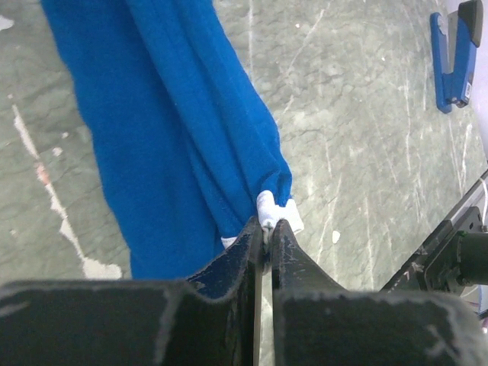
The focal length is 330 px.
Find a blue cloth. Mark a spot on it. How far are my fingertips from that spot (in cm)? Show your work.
Where the fingertips would meet: pixel (271, 223), depth ≈ 14.9 cm
Blue cloth: pixel (219, 158), depth ≈ 15.4 cm
Forward = object depth - fingertip depth = 15.4 - 14.9 = 0.5 cm
Right of the fingertips ≈ -2.4 cm
Down from the fingertips ≈ -3.0 cm
Distance = √(forward² + right² + down²) = √(0.5² + (-2.4)² + (-3.0)²) = 3.9 cm
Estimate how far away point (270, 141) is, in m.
0.155
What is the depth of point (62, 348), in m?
0.030
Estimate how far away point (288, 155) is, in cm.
25.4
